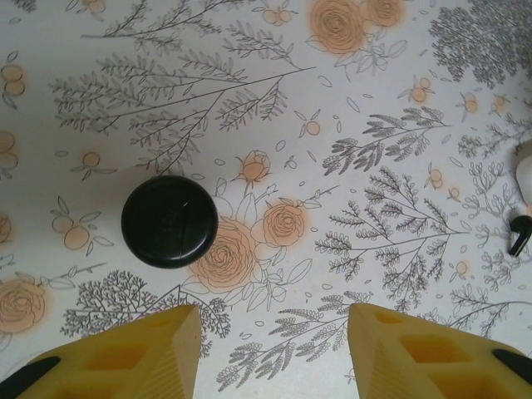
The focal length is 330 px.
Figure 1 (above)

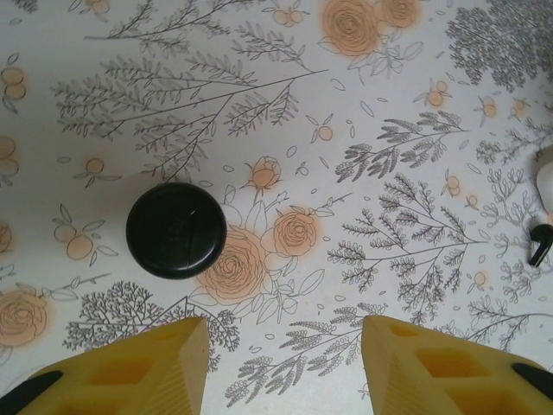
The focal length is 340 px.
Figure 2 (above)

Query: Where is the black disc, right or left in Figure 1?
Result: Left
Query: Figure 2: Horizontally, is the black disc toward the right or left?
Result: Left
